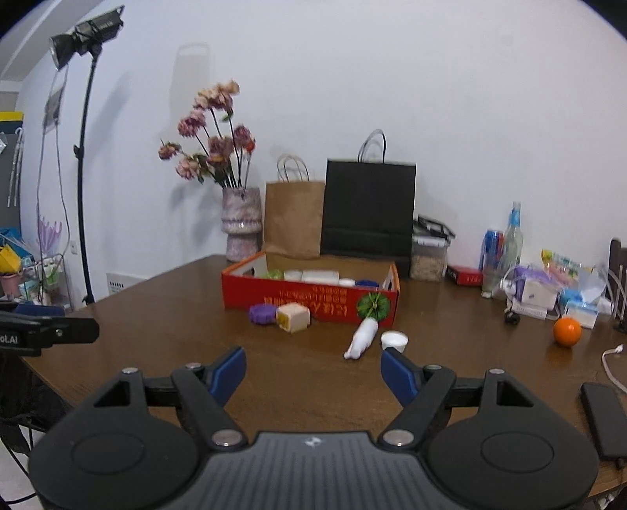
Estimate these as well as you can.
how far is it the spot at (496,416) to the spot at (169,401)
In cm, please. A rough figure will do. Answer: 10cm
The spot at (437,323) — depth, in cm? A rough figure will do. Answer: 52cm
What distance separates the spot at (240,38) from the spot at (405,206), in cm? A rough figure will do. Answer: 90cm
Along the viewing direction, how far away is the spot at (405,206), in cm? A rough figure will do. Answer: 74cm
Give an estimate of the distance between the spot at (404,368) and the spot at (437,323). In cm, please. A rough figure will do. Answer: 46cm
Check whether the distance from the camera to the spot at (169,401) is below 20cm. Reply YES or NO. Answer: YES
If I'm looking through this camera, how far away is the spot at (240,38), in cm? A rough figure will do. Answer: 79cm
